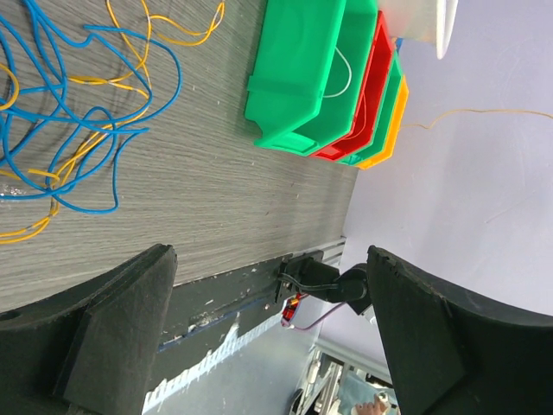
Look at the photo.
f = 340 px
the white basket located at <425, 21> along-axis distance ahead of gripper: 29.7 centimeters
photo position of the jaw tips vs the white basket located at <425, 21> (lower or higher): lower
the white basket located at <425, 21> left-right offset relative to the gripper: 16.3 centimeters right
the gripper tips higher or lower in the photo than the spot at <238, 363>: higher
